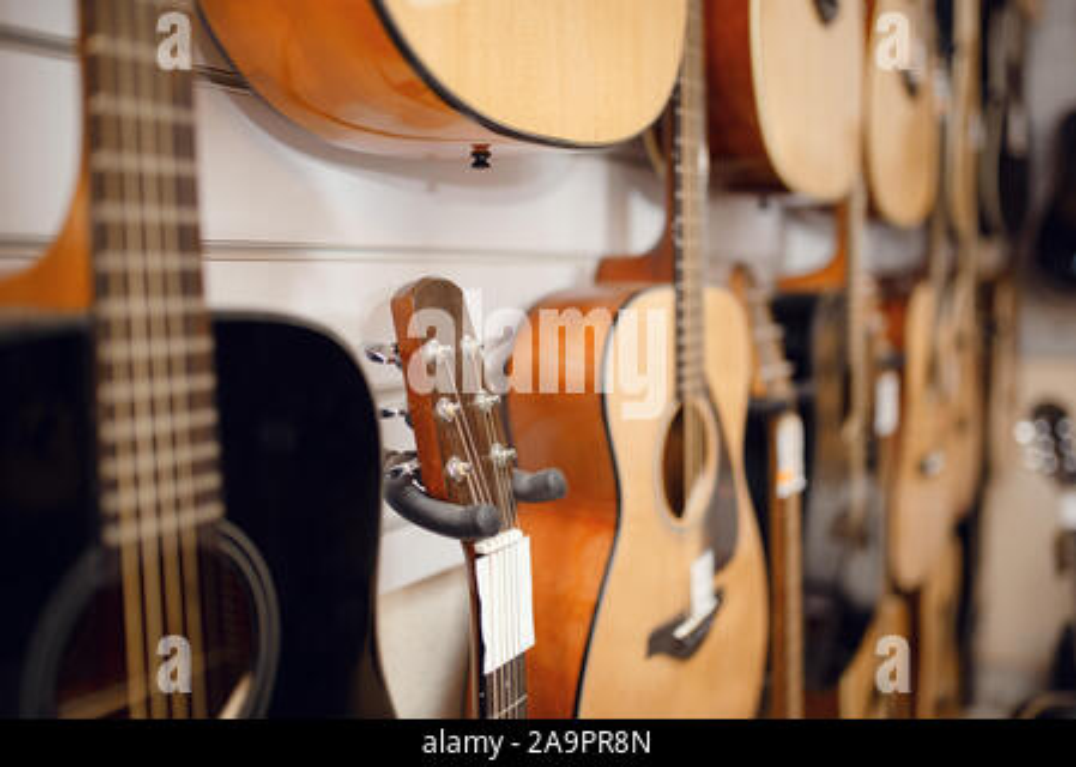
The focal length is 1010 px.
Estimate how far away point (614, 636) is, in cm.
99.6
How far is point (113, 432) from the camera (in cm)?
66.0
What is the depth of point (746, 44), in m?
1.129
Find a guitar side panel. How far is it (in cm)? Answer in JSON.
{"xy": [585, 499], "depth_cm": 98.8}
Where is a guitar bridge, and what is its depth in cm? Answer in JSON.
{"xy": [684, 631], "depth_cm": 108.6}
